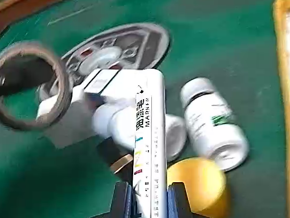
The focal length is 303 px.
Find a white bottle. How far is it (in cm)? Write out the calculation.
Pixel: (215, 118)
Edges: (188, 138), (233, 113)
Size in pixels = sqrt((233 - 188)^2 + (138 - 113)^2) = 51 px
True size ≈ 3.6 cm
Depth = focal length * true size / size in pixels = 303 * 3.6 / 51 = 21.4 cm
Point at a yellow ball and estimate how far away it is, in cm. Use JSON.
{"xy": [200, 186], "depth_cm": 16.8}
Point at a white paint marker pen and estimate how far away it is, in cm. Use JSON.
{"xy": [149, 171], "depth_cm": 12.3}
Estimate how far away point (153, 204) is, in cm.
11.5
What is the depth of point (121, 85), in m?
0.272
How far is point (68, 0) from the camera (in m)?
0.738
